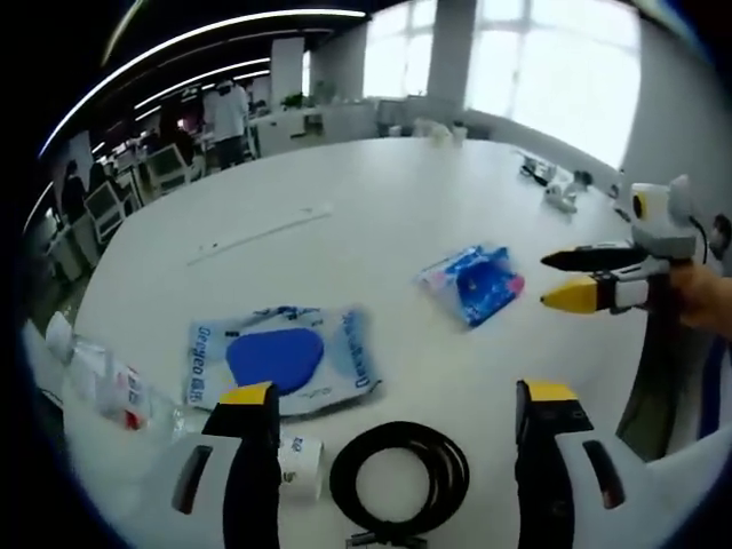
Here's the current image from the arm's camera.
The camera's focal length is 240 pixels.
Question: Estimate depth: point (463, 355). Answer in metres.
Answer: 0.249 metres

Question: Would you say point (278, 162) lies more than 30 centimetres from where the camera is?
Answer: Yes

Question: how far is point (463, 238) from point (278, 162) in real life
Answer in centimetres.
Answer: 68.5 centimetres

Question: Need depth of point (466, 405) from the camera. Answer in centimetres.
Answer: 20.7 centimetres

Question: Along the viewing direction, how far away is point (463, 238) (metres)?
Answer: 0.412 metres

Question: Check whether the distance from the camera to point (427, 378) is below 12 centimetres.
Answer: No

